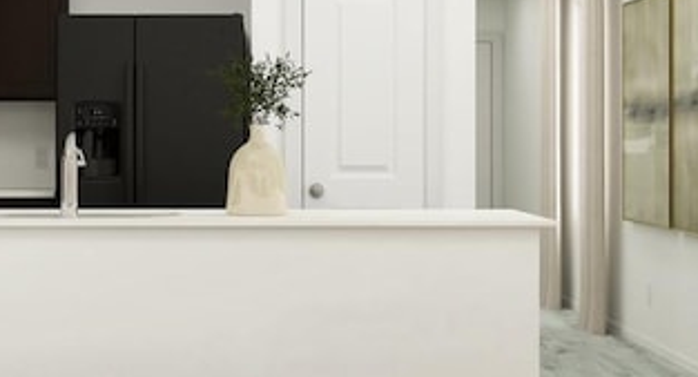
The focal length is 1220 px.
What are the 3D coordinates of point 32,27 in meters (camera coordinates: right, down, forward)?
(-1.64, -0.83, 6.22)

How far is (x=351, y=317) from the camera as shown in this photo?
13.0 feet

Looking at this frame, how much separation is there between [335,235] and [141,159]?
1.91 meters

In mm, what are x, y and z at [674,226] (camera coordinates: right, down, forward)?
(1706, 196, 6593)

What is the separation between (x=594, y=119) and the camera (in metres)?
7.88

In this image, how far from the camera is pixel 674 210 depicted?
6602 mm

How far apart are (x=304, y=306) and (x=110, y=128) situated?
6.73ft

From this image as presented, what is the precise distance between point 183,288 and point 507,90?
283 inches

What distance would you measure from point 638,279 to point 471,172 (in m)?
1.94

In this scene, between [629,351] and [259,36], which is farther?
[629,351]

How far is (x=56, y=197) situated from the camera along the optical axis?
5.99 m

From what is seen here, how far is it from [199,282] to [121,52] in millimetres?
2029

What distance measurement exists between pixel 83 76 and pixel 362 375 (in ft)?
7.79

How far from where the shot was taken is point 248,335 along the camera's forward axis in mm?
3927

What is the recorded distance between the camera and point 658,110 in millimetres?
6820

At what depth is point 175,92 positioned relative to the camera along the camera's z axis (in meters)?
5.62

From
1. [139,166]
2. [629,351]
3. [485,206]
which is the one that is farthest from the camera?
[485,206]

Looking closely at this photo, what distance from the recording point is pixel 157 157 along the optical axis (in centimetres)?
560

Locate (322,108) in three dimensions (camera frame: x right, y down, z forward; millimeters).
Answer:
(-131, -390, 5938)

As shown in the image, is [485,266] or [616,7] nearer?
[485,266]

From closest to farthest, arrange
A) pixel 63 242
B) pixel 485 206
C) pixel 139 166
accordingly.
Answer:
pixel 63 242
pixel 139 166
pixel 485 206

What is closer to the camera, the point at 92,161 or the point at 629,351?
the point at 92,161

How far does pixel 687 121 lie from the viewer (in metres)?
6.39
